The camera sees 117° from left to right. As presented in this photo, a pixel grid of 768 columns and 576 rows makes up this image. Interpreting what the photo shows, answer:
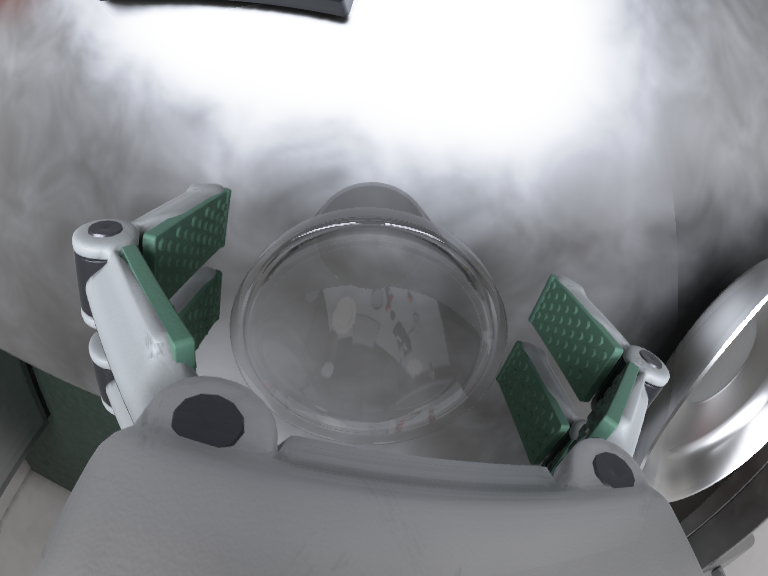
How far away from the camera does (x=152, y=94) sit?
0.444 feet

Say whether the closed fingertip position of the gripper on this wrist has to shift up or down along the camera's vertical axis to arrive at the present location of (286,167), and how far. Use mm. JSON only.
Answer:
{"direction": "up", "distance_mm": 56}

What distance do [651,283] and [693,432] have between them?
0.19m

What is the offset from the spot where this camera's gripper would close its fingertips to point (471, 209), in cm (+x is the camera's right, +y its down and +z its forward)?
(4.2, -3.9, 3.8)

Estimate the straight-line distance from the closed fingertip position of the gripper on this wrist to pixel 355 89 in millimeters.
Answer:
87

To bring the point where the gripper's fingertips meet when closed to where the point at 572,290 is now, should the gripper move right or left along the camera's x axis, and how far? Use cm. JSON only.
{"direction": "right", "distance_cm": 6.4}

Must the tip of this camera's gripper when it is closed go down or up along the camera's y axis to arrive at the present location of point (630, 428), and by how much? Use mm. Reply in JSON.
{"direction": "down", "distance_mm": 26}

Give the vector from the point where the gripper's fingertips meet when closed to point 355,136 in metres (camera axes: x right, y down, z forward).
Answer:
(-0.011, -0.068, 0.022)

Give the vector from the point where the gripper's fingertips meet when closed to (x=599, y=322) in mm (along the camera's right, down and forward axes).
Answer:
(65, 7, -31)

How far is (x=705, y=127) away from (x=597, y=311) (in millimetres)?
155

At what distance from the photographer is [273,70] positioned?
0.14 metres

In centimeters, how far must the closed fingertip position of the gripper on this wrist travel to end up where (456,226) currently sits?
6.3

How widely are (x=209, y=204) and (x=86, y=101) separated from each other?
0.13m

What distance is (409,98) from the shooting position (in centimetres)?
14.4

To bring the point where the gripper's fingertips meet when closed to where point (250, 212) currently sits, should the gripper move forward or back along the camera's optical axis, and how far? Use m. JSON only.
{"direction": "forward", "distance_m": 0.036}

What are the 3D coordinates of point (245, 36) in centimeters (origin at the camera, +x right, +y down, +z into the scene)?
(-5.9, -10.7, 12.7)

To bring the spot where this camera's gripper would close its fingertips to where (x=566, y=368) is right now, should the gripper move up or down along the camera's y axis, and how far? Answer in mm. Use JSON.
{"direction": "down", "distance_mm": 22}

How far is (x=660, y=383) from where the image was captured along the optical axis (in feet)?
0.25

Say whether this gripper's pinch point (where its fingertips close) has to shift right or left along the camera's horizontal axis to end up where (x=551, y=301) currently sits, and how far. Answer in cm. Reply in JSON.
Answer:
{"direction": "right", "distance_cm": 6.0}

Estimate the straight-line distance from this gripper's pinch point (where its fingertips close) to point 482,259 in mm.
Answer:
72
